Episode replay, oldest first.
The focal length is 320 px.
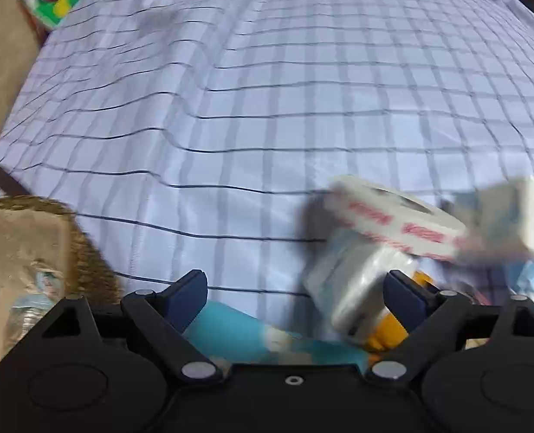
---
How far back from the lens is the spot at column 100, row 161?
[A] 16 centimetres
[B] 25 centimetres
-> B
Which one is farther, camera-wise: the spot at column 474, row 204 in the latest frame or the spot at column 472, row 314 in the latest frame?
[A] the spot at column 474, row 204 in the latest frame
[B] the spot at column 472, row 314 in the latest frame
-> A
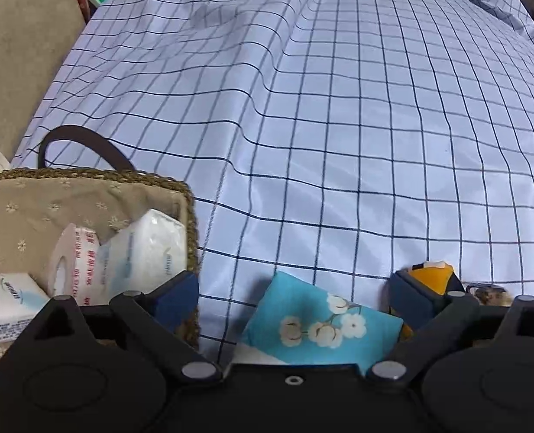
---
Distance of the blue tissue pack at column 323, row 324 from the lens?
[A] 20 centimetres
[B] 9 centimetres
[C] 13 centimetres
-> A
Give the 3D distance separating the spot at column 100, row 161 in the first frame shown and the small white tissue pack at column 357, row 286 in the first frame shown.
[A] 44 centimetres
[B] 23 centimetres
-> B
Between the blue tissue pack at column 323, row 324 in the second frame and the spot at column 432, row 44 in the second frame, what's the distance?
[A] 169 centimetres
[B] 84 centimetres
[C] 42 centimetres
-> C
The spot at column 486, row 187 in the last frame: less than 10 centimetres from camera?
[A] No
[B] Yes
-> A
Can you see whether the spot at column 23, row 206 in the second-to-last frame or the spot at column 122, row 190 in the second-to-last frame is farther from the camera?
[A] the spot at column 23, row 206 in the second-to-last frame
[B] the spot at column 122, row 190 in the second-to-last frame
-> B
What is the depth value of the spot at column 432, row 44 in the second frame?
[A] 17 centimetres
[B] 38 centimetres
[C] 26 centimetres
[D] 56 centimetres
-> B
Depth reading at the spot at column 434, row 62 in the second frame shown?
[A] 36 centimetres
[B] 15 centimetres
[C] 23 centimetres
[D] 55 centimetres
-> A
